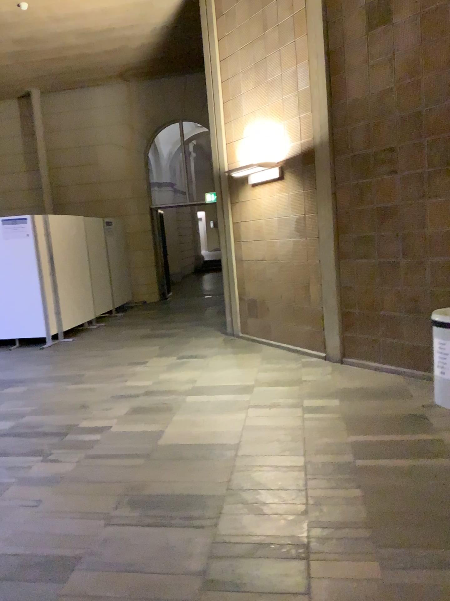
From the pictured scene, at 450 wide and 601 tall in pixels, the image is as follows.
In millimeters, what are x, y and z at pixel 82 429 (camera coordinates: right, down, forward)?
(-1110, 1060, 3891)

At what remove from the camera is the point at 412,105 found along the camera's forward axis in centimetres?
422

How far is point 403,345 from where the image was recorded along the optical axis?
15.1ft

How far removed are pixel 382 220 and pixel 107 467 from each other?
317 centimetres

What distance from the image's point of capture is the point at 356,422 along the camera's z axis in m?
3.63

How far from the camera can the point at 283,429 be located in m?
3.63

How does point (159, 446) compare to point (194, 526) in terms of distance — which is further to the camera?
point (159, 446)

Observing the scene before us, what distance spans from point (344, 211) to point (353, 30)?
1641 millimetres

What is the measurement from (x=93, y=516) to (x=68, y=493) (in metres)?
0.35

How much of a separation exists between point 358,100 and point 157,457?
142 inches

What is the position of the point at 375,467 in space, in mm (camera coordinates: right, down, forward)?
(900, 1031, 2963)

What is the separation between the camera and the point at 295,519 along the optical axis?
98.9 inches

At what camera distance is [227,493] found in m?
2.81

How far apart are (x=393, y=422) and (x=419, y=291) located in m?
1.37

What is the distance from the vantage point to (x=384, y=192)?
179 inches

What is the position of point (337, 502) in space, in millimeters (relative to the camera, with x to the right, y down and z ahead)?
(600, 1099, 2627)

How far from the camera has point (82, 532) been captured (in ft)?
8.26

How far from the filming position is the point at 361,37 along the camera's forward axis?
4.53m

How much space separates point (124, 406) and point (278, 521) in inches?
86.1
